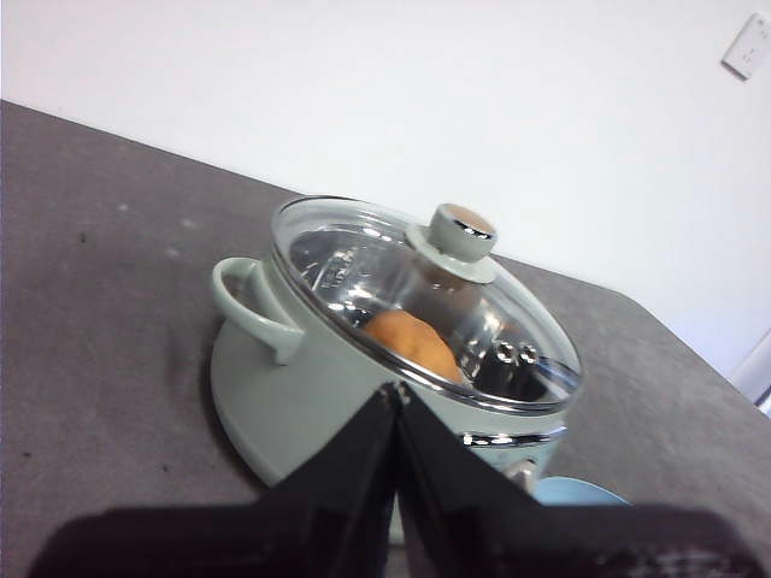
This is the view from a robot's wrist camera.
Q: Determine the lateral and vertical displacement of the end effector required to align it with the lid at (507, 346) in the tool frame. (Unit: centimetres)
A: Aligning the claw with the lid at (507, 346) in the end effector's frame takes 9.3 centimetres to the right and 12.8 centimetres down.
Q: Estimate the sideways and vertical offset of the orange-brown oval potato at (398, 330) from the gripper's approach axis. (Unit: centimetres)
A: Move 0.3 centimetres to the right and 9.2 centimetres down.
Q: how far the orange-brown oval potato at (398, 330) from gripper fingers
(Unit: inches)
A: I estimate 10.1 inches.
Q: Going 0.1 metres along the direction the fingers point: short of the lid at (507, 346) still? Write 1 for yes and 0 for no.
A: 1
